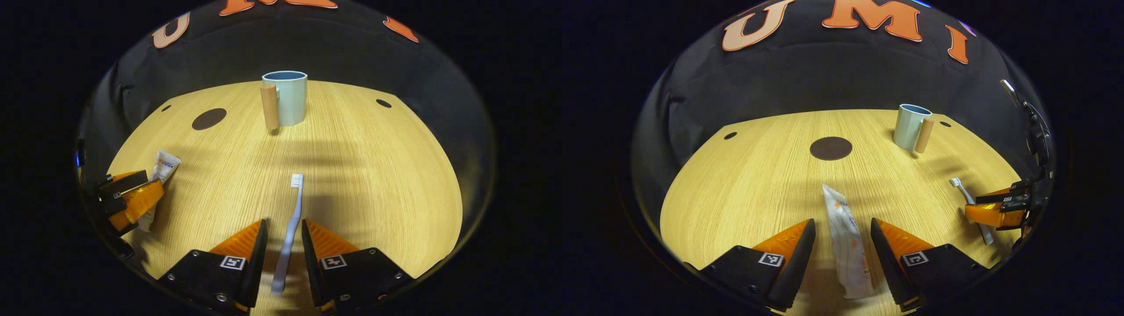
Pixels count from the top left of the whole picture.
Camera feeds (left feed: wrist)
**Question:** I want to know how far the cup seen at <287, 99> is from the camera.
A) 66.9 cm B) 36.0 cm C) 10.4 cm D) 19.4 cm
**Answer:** D

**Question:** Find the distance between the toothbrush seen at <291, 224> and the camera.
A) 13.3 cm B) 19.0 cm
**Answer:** A

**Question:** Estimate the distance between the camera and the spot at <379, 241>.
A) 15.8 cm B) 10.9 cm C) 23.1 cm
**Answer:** B

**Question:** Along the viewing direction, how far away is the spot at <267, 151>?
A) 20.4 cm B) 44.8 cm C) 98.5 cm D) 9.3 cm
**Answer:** A

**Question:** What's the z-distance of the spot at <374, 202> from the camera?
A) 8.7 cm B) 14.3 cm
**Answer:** B

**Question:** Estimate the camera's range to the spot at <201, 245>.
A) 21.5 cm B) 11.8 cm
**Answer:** B

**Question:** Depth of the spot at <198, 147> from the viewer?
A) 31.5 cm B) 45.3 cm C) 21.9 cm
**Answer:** C

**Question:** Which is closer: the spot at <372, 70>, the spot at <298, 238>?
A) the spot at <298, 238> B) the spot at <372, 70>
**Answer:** A

